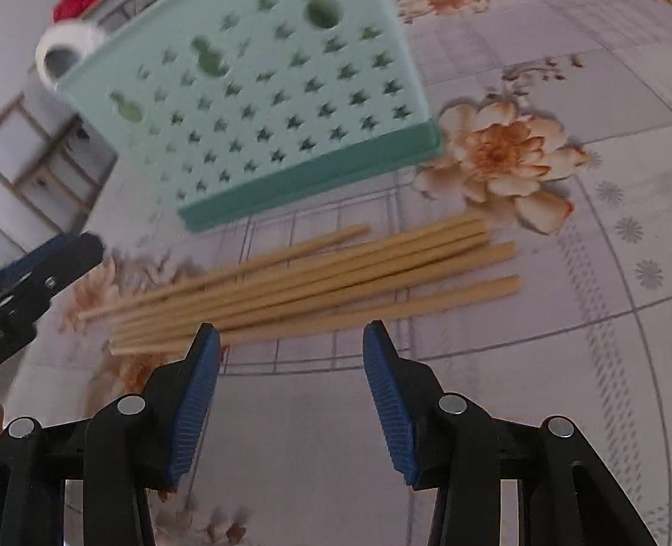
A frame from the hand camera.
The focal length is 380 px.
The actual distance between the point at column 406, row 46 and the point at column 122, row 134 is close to 17.9 centimetres.
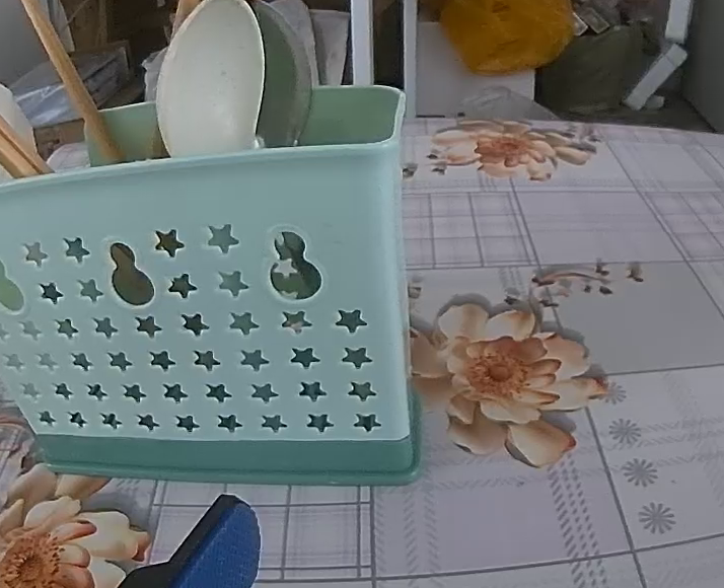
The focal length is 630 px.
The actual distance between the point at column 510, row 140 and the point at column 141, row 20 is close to 191.9 centimetres.
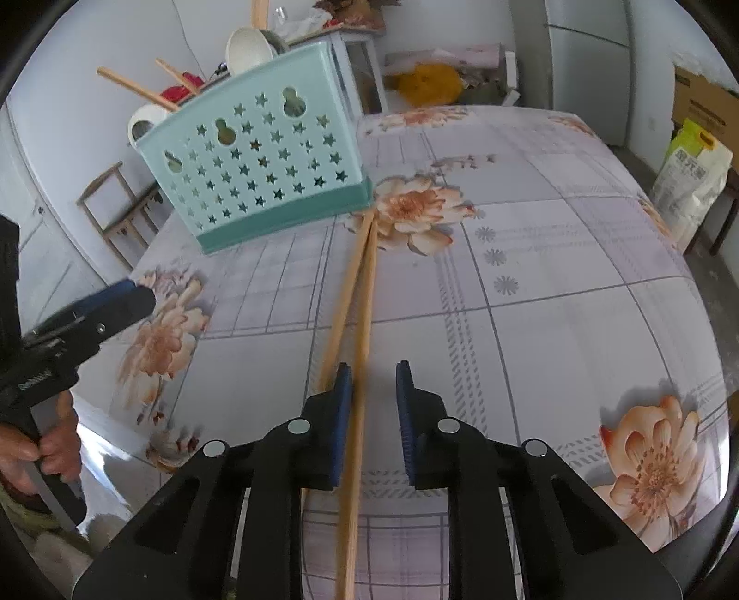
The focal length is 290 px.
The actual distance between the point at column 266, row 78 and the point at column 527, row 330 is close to 23.5 centimetres.
